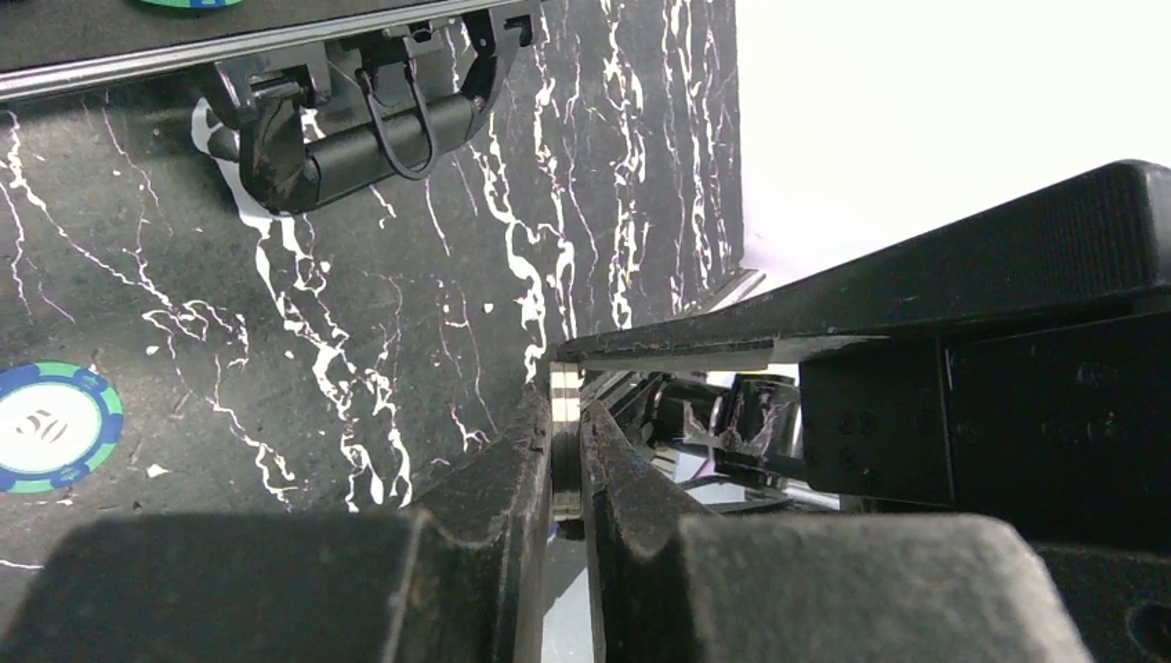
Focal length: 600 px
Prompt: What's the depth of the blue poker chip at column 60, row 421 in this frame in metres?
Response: 0.182 m.

